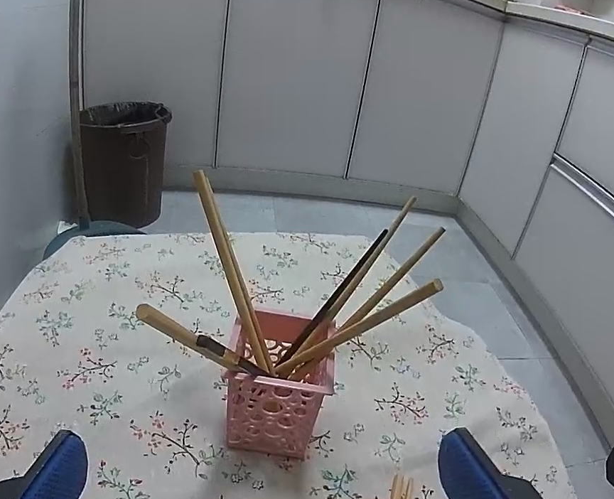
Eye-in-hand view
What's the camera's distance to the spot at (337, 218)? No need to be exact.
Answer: approximately 1.3 m
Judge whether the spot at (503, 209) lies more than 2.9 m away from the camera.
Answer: no
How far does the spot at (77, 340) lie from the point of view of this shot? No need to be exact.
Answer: approximately 0.4 m
